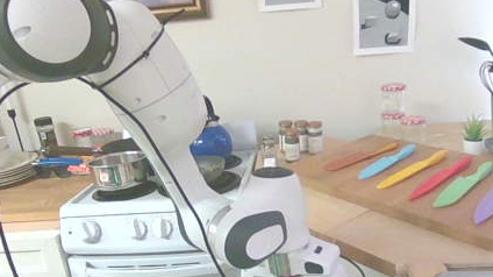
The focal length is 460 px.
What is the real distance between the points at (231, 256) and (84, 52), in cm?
35.2
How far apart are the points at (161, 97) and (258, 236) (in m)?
0.25
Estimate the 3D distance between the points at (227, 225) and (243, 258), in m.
0.06
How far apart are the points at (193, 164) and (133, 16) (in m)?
0.27
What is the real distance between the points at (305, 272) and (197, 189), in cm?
22.8
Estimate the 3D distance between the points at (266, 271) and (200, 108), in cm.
35.5
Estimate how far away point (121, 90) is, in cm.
52.2
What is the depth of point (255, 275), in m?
0.84
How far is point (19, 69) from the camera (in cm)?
40.9
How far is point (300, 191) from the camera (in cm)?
73.5
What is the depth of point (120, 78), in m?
0.51
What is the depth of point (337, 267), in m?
0.77
